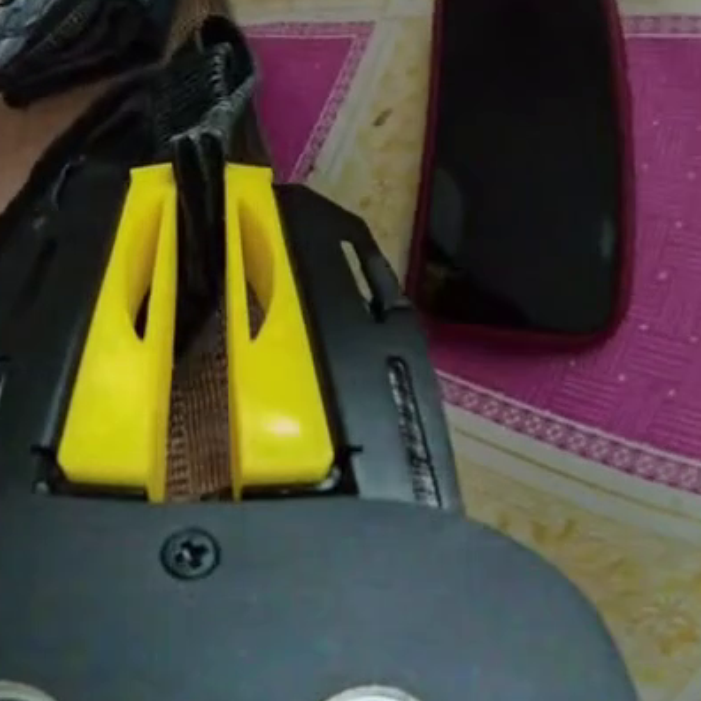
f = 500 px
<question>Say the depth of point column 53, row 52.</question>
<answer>~40.9cm</answer>
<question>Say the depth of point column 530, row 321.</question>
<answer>~23.8cm</answer>
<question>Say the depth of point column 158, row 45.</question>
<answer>~37.5cm</answer>
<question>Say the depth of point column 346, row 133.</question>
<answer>~30.6cm</answer>
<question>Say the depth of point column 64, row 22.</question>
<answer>~36.8cm</answer>
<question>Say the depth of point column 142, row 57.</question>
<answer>~38.6cm</answer>
